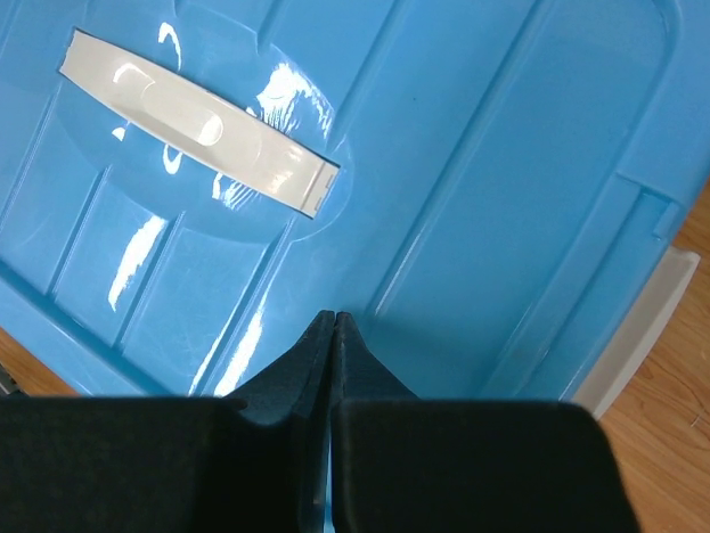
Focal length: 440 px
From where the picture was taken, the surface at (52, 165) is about 197 mm away.
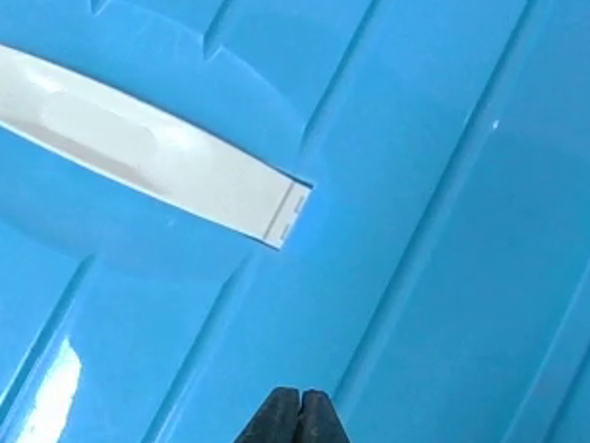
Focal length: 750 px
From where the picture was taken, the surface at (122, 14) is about 243 mm away.
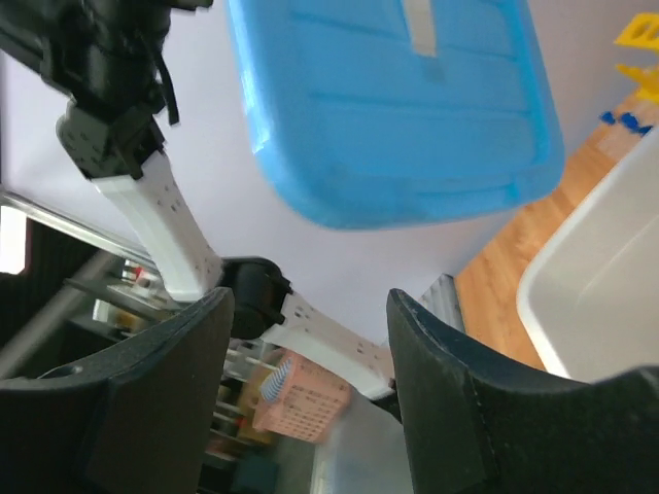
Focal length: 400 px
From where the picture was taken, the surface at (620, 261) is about 333 mm away.
